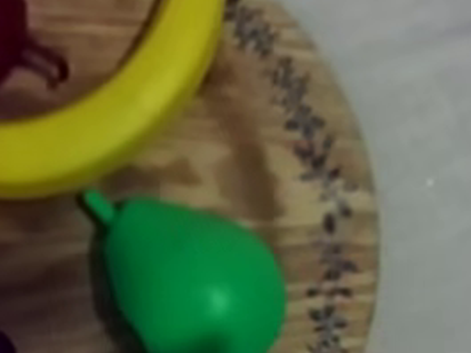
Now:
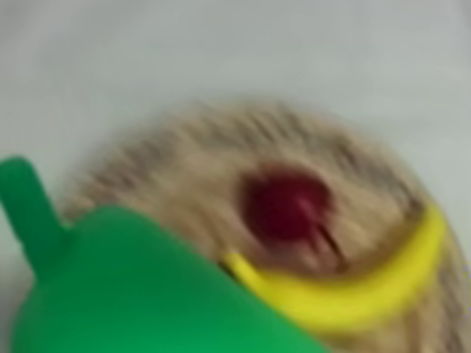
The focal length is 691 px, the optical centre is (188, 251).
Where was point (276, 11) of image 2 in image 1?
out of view
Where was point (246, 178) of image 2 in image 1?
out of view
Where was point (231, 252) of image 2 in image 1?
out of view
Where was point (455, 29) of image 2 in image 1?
out of view
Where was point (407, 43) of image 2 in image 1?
out of view
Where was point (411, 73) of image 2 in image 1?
out of view
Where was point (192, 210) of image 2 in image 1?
out of view
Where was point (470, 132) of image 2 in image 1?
out of view
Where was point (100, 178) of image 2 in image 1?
out of view
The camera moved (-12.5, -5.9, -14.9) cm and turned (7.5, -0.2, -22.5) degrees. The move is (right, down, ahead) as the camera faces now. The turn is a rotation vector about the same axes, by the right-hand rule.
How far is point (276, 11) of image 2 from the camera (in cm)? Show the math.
In image 1: out of view, so can't triangulate
Depth by eye ≈ 48.4 cm
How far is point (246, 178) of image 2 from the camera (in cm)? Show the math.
In image 1: out of view, so can't triangulate
Depth by eye ≈ 46.1 cm
